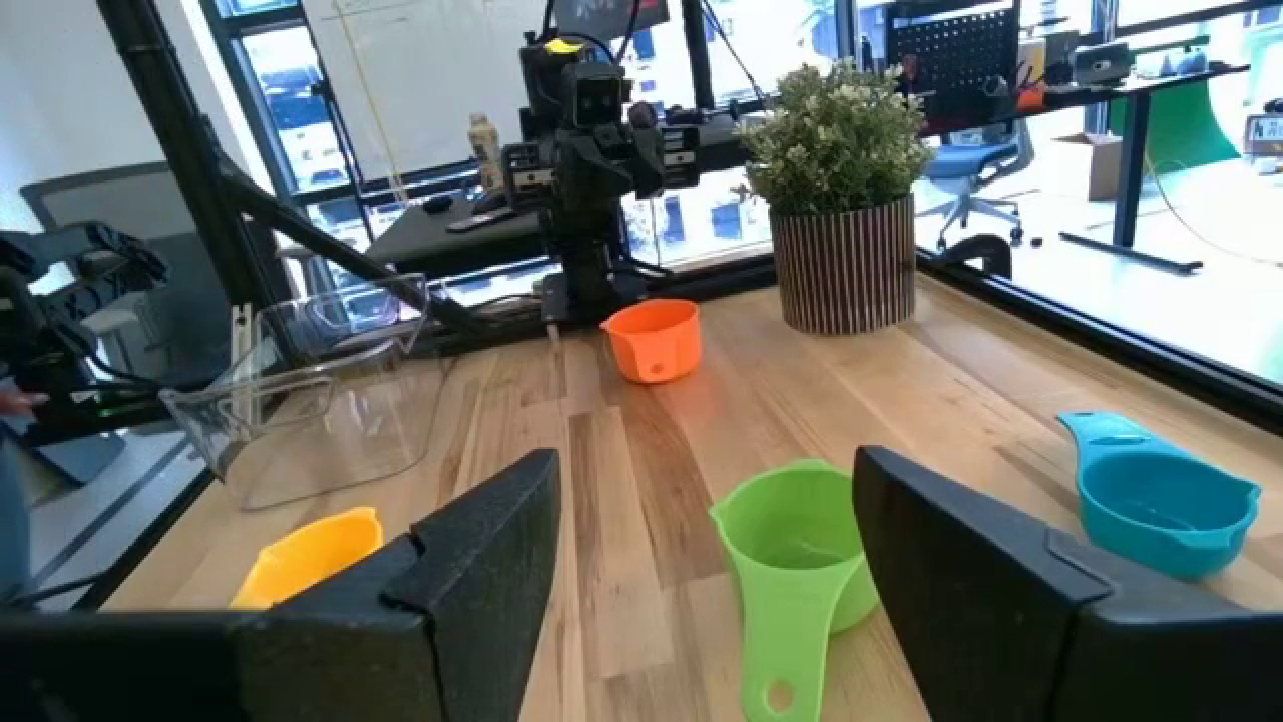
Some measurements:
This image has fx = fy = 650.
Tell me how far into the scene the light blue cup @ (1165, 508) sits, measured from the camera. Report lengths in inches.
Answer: Approximately 12.3 inches
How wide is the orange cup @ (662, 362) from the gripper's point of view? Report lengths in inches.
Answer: Approximately 3.1 inches
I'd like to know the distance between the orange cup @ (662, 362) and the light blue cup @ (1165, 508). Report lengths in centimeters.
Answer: Approximately 36.6 centimeters
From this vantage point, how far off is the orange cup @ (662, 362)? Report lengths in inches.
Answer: Approximately 22.8 inches
